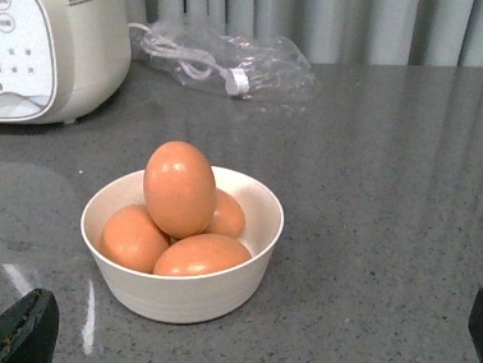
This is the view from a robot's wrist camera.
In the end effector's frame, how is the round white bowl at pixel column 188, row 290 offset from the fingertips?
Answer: 0.021 m to the left, then 0.106 m down, then 0.124 m forward
